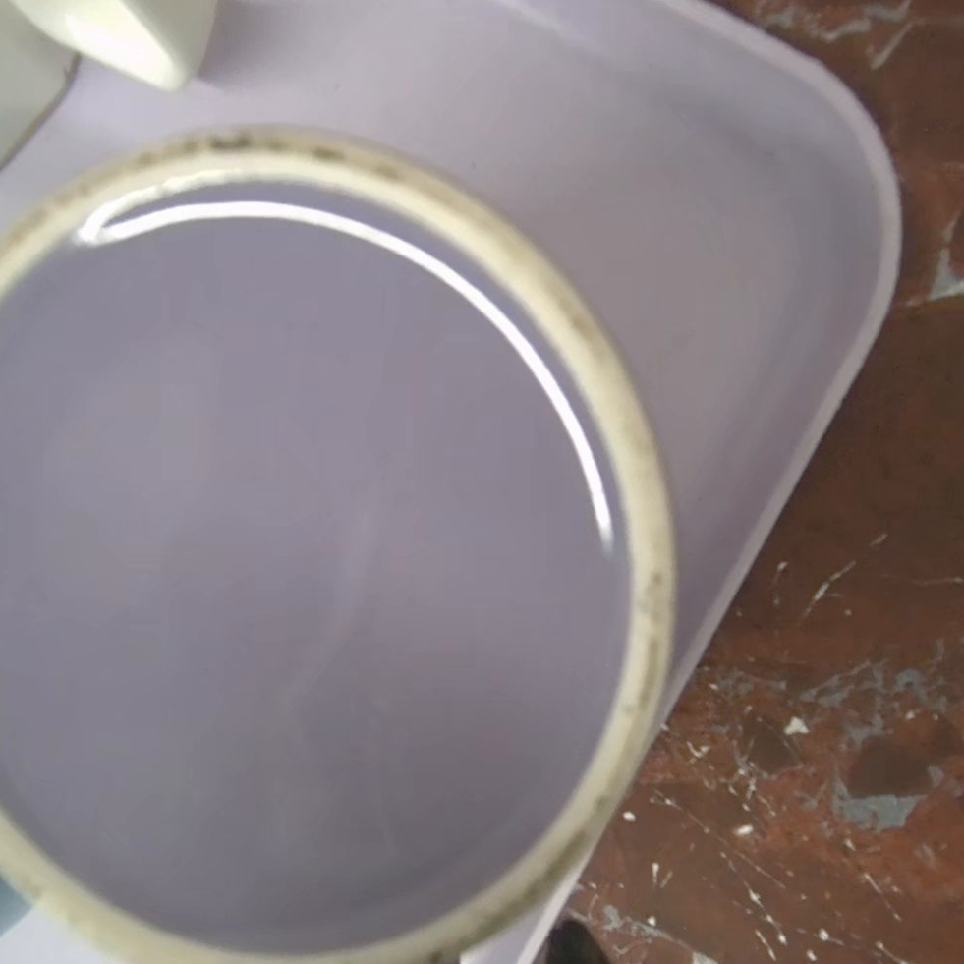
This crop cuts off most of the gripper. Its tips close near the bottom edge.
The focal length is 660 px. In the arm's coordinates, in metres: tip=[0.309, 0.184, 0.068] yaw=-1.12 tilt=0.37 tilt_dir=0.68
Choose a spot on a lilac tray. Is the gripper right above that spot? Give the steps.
Lilac tray: at (776, 233)
Where the gripper would land: (435, 777)
Offset right in the picture ≈ 0.068 m
Offset up in the picture ≈ 0.108 m
Picture right, in the arm's axes = (cos(yaw), sin(yaw)) = (cos(-1.12), sin(-1.12)) = (0.436, -0.900)
Picture up, in the arm's axes = (-sin(yaw), cos(yaw)) = (0.900, 0.436)
Move = offset right * picture right + offset up * picture up = 0.068 * (0.436, -0.900) + 0.108 * (0.900, 0.436) = (0.127, -0.014) m
New position = tip + move = (0.309, 0.184) + (0.127, -0.014) = (0.436, 0.170) m
Distance to move = sqrt(0.127^2 + (-0.014)^2) = 0.128 m
Lined up (within 0.02 m)? 0.128 >= 0.02, so no
